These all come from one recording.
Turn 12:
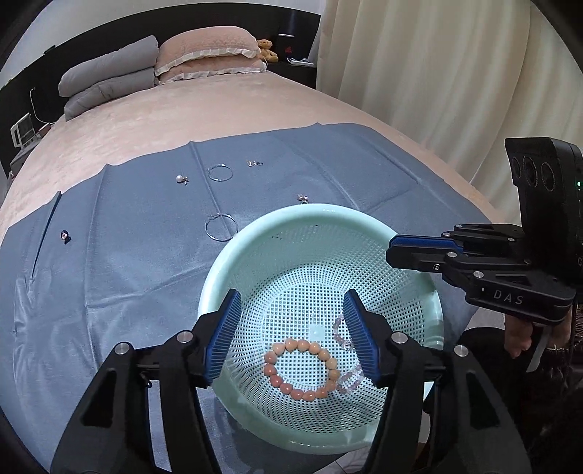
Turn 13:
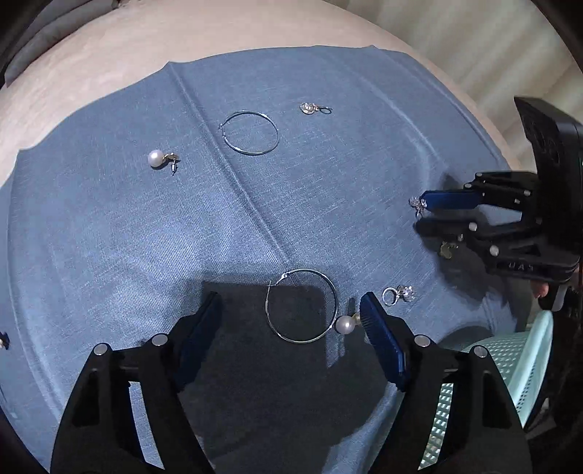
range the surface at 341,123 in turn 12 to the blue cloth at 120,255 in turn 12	65.4 cm
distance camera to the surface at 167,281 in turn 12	22.4 cm
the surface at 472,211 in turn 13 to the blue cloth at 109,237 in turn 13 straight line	32.1 cm
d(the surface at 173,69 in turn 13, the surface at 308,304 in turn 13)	24.3 cm
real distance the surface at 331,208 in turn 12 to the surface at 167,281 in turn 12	19.4 cm
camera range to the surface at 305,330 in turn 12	21.2 cm
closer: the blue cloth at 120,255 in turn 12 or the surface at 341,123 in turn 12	the blue cloth at 120,255 in turn 12
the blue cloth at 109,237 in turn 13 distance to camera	10.3 cm
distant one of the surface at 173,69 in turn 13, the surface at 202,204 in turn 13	the surface at 173,69 in turn 13
